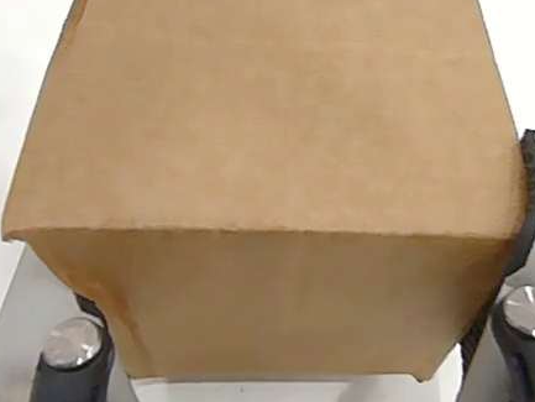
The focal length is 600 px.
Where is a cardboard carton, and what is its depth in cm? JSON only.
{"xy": [262, 111], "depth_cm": 10.0}
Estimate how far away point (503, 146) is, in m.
0.101
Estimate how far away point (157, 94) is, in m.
0.101
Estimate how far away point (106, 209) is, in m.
0.088
